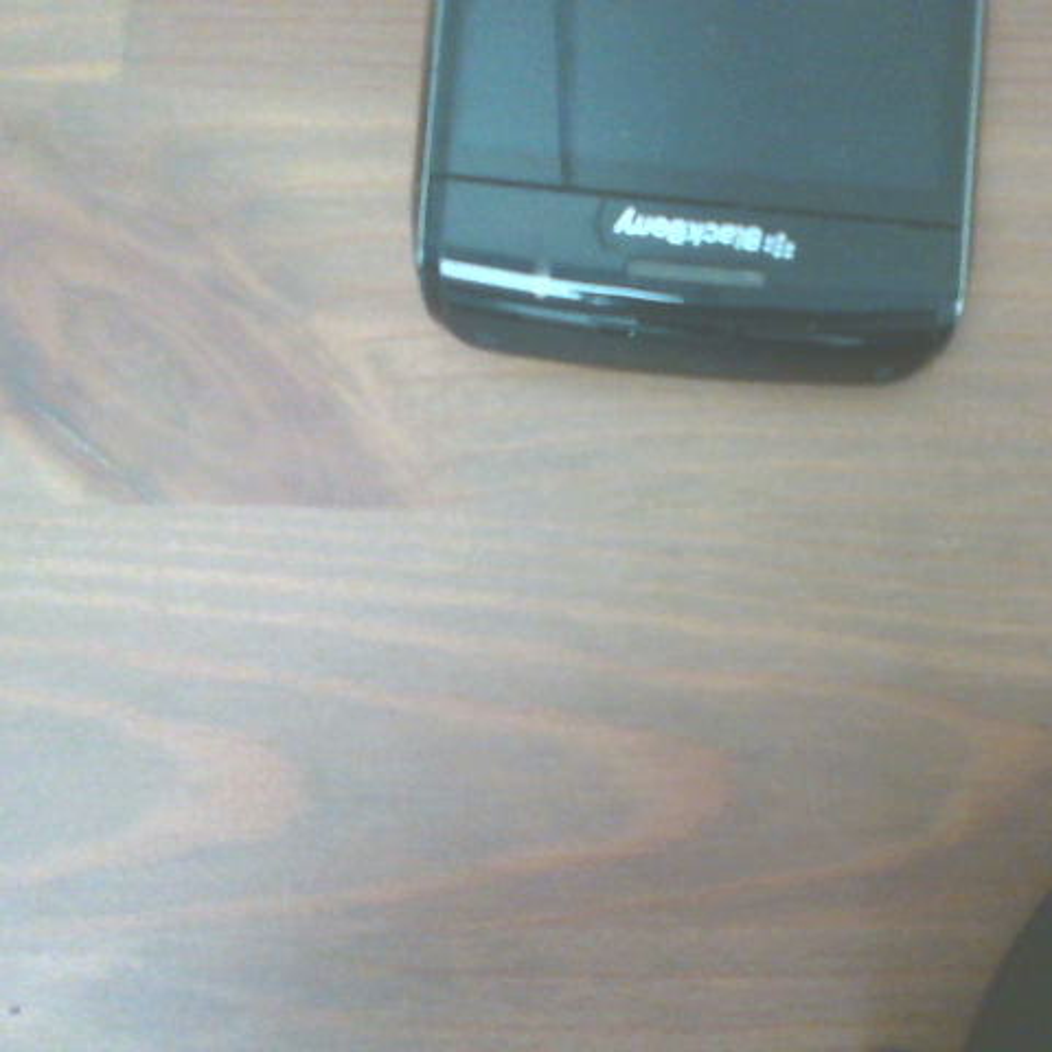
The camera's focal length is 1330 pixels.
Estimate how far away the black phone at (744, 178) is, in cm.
14.1
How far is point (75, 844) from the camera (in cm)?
13.9
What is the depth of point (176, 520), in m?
0.14
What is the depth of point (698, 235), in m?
0.14
